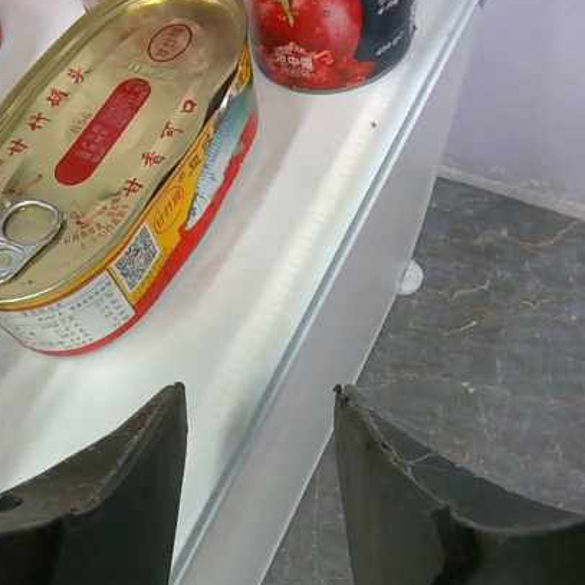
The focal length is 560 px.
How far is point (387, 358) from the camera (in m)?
0.508
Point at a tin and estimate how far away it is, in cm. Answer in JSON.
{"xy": [72, 209], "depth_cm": 17.6}
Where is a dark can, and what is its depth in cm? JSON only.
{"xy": [318, 42], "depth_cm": 21.1}
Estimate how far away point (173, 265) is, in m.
0.198
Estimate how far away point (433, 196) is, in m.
0.574
